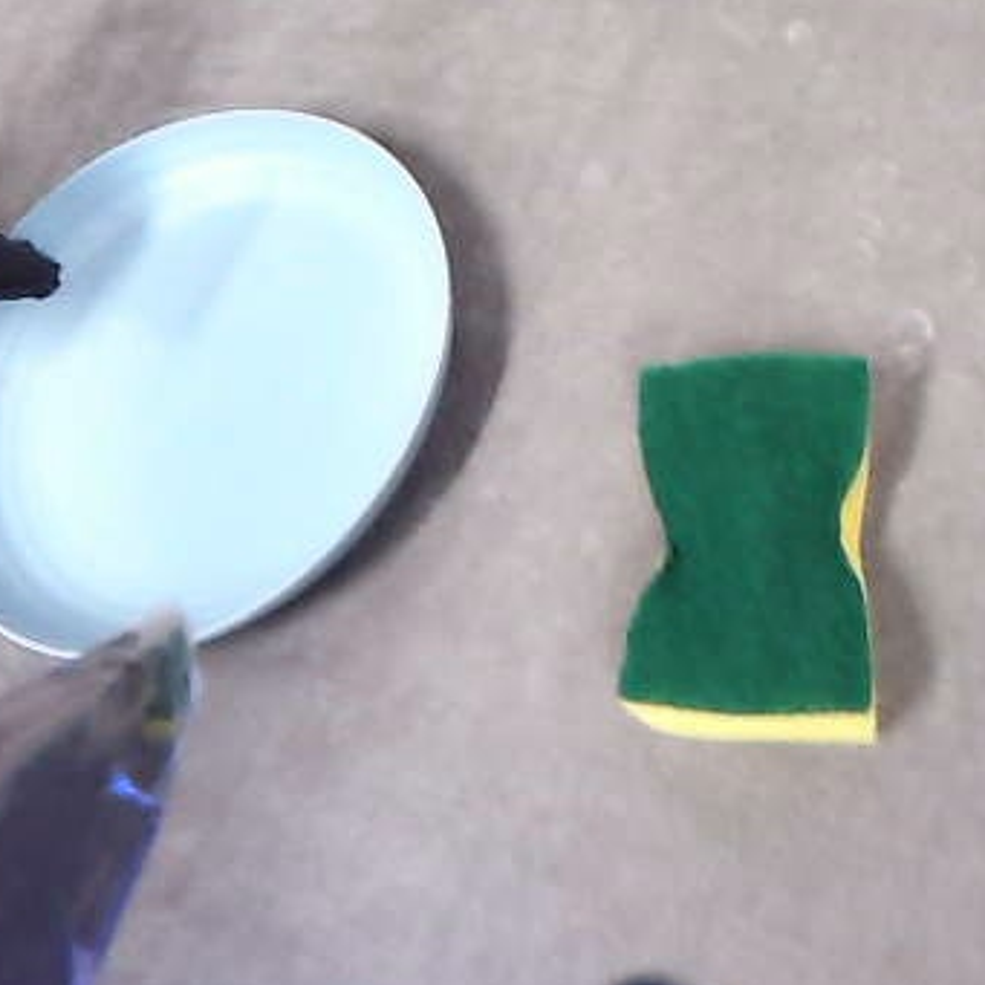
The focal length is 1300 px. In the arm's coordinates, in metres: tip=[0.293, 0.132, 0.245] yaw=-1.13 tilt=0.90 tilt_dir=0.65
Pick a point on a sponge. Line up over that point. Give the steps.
Sponge: pixel (749, 634)
Spot straight below the gripper: (852, 930)
Gap right in the picture ≈ -0.018 m
Gap up in the picture ≈ 0.067 m
Picture right, in the arm's axes = (cos(yaw), sin(yaw)) = (cos(-1.13), sin(-1.13)) = (0.427, -0.904)
Picture up, in the arm's axes = (-sin(yaw), cos(yaw)) = (0.904, 0.427)
Move = gap right × picture right + gap up × picture up = -0.018 × (0.427, -0.904) + 0.067 × (0.904, 0.427) = (0.053, 0.045) m
New position = tip + move = (0.293, 0.132) + (0.053, 0.045) = (0.346, 0.177) m
Length of the move = √(0.053² + 0.045²) = 0.070 m
Lined up before moving (within 0.02 m)? 0.070 ≥ 0.02, so no
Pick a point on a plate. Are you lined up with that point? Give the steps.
Plate: pixel (177, 431)
Spot straight below the gripper: (852, 930)
Gap right in the picture ≈ -0.218 m
Gap up in the picture ≈ 0.165 m
Picture right, in the arm's axes = (cos(yaw), sin(yaw)) = (cos(-1.13), sin(-1.13)) = (0.427, -0.904)
Picture up, in the arm's axes = (-sin(yaw), cos(yaw)) = (0.904, 0.427)
Move = gap right × picture right + gap up × picture up = -0.218 × (0.427, -0.904) + 0.165 × (0.904, 0.427) = (0.056, 0.268) m
New position = tip + move = (0.293, 0.132) + (0.056, 0.268) = (0.349, 0.400) m
Length of the move = √(0.056² + 0.268²) = 0.274 m
Lined up (within 0.02 m)? 0.274 ≥ 0.02, so no
